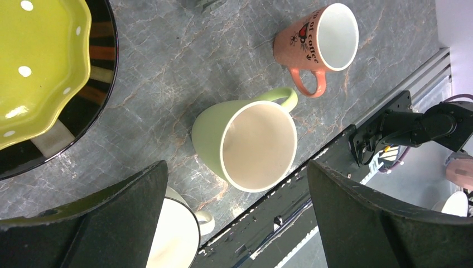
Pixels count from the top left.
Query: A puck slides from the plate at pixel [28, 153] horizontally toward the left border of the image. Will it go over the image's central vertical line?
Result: no
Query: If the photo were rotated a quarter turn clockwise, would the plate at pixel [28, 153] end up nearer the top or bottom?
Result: top
